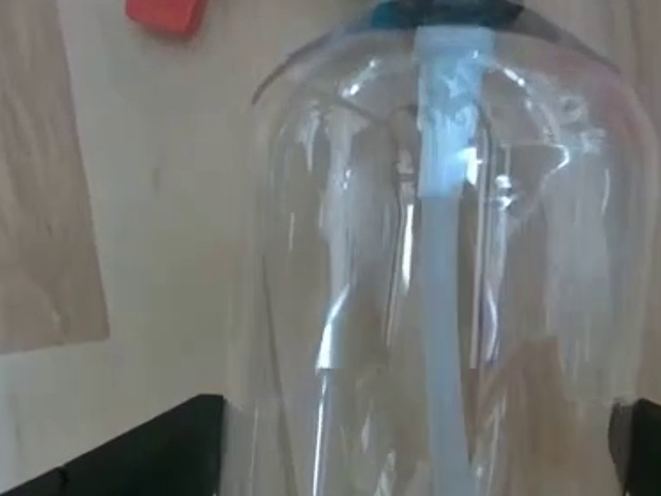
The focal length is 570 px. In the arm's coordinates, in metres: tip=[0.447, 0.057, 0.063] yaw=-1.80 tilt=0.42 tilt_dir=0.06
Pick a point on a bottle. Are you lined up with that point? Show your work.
Bottle: at (410, 326)
Going straight down, the gripper lands at: (417, 409)
Offset right in the image ≈ -0.002 m
Offset up in the image ≈ 0.017 m
Image right, in the arm's axes = (cos(yaw), sin(yaw)) = (cos(-1.80), sin(-1.80)) = (-0.227, -0.974)
Image up, in the arm's axes = (-sin(yaw), cos(yaw)) = (0.974, -0.227)
Move = offset right × image right + offset up × image up = -0.002 × (-0.227, -0.974) + 0.017 × (0.974, -0.227) = (0.017, -0.002) m
Goal = tip + move = (0.447, 0.057) + (0.017, -0.002) = (0.464, 0.055) m
Distance to move = √(0.017² + (-0.002)²) = 0.017 m
Lined up (within 0.02 m)? 0.017 < 0.02, so yes
